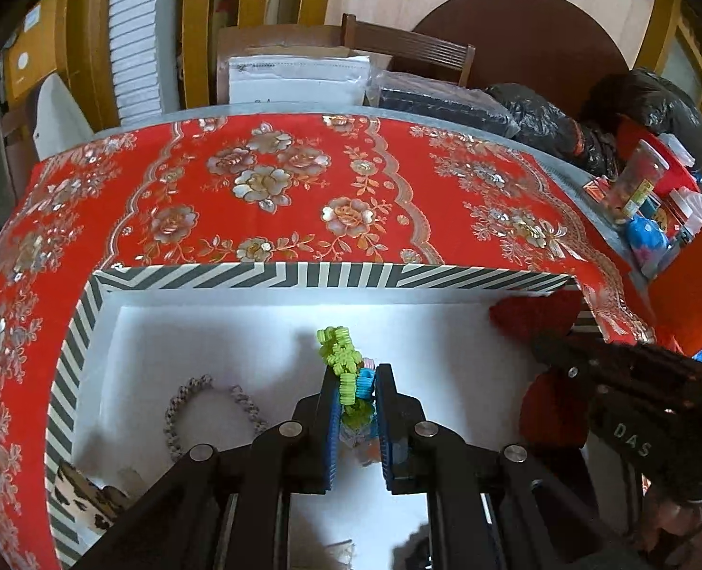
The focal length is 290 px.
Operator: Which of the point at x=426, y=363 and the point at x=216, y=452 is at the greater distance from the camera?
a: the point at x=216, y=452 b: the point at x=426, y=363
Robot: b
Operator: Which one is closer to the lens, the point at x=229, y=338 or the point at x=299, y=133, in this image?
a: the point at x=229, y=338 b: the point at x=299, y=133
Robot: a
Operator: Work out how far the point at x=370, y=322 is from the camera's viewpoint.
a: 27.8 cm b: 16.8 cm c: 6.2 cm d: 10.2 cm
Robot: b
